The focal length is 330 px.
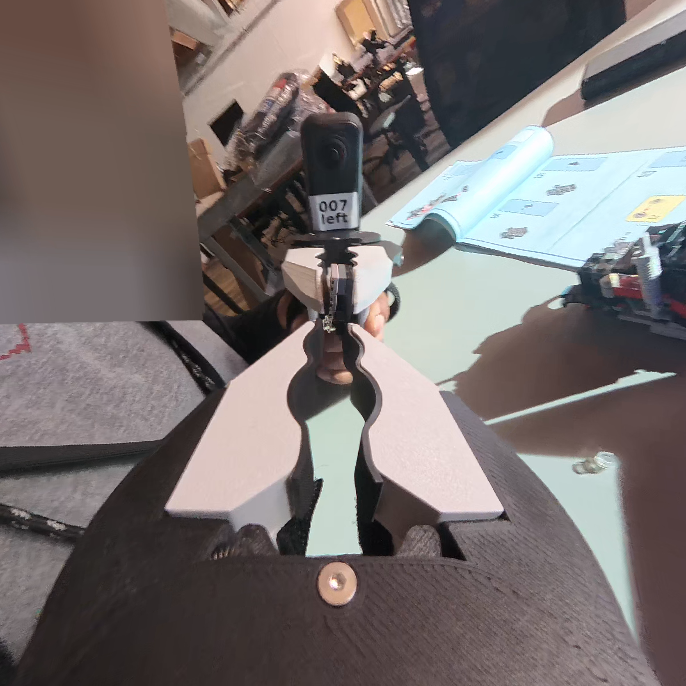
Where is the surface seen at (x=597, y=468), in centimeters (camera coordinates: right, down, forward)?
(12.2, 6.1, 15.8)

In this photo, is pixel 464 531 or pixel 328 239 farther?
pixel 328 239

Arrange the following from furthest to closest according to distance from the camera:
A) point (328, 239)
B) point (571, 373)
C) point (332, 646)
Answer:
point (328, 239)
point (571, 373)
point (332, 646)

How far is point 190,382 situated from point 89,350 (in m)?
0.07

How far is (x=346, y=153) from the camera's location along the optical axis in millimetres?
247

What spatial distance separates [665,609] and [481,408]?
115 mm

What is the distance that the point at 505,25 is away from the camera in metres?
1.07

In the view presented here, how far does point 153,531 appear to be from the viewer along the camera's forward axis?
2.29 inches

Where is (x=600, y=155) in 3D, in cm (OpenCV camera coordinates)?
(23.4, -17.0, 31.2)

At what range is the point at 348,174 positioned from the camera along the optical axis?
0.26 metres

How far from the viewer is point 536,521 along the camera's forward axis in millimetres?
63

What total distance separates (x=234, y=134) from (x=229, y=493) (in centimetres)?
190.9

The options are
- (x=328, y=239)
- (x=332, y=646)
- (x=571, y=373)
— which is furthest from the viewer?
(x=328, y=239)

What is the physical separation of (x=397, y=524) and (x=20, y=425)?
159mm

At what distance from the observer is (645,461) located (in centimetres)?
14.9

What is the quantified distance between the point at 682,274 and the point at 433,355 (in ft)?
0.49

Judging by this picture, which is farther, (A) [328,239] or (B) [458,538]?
(A) [328,239]

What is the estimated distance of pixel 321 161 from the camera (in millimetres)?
250

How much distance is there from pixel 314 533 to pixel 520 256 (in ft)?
0.90

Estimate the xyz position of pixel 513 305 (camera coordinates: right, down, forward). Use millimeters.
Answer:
(130, -28, 257)

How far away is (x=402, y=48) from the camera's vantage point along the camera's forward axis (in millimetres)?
3012

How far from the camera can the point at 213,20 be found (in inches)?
187.78
